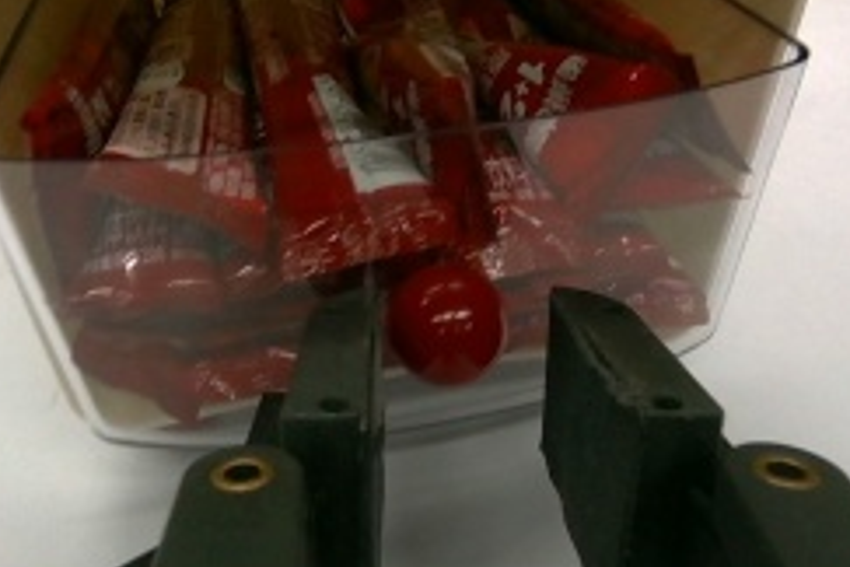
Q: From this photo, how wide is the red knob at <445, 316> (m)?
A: About 0.015 meters.
